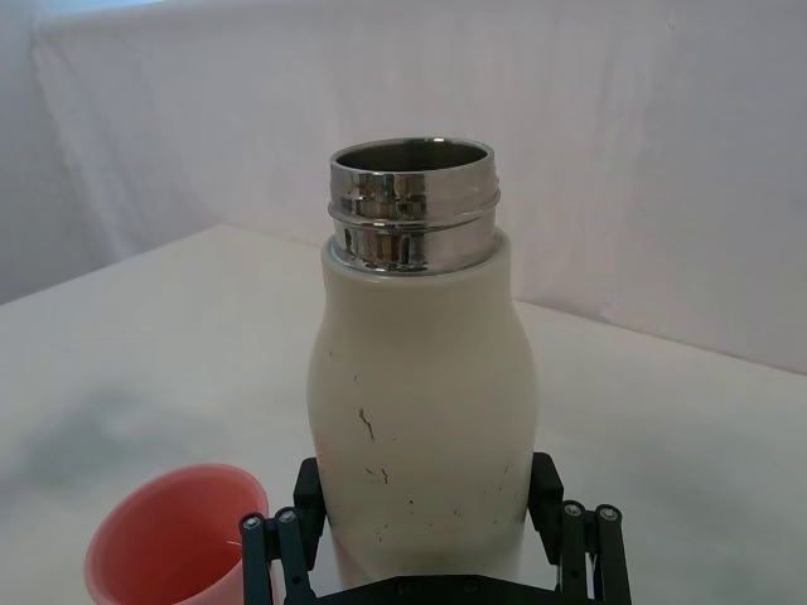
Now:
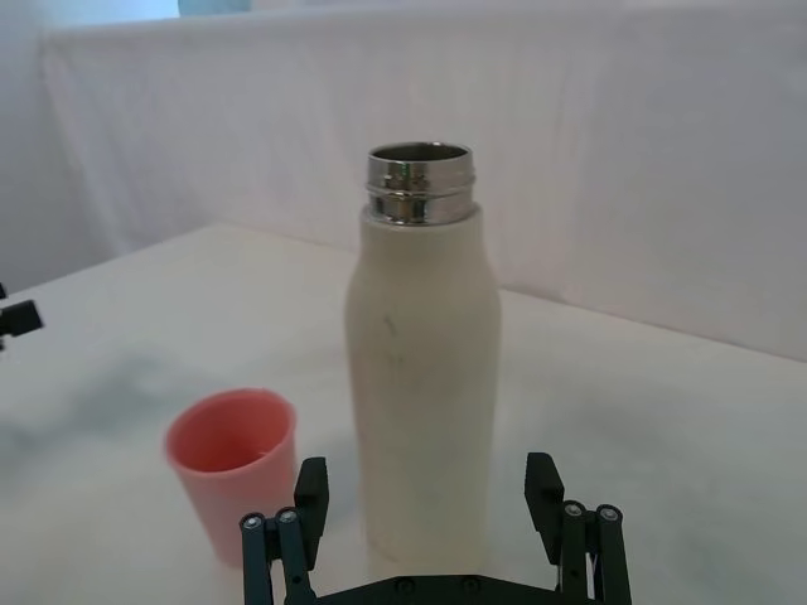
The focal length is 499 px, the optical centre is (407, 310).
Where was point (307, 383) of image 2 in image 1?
[300, 426]
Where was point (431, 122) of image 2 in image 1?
[449, 112]
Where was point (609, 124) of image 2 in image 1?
[668, 110]
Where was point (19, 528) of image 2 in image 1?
out of view
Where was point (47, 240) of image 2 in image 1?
[45, 243]
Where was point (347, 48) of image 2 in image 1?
[351, 27]
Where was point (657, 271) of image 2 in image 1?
[723, 289]
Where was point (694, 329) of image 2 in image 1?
[768, 359]
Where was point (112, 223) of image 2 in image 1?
[113, 225]
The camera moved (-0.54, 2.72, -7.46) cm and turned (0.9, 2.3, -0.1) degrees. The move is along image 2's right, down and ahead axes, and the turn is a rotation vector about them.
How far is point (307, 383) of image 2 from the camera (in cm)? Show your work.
In image 1: (300, 426)
Lens distortion: small
Corrected for the turn = (300, 426) rotated by (-0.9, -2.3, 0.1) degrees = (278, 435)
Parallax in y = 435 - 383 = 52 px
Pixels from centre = 435 - 310 = 125 px
Depth = (focal length * move down - pixels from centre * move ahead) / parallax = (499 * 2.72 - 125 * (-7.46)) / 52 = (1357.28 - (-932.5)) / 52 = 2289.78 / 52 = 44.0 cm
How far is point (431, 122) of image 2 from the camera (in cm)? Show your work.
In image 1: (449, 112)
Lens distortion: small
Corrected for the turn = (449, 112) rotated by (-0.9, -2.3, 0.1) degrees = (429, 122)
Parallax in x = 429 - 431 = -2 px, too small to triangulate
Depth ~ 53.8 cm
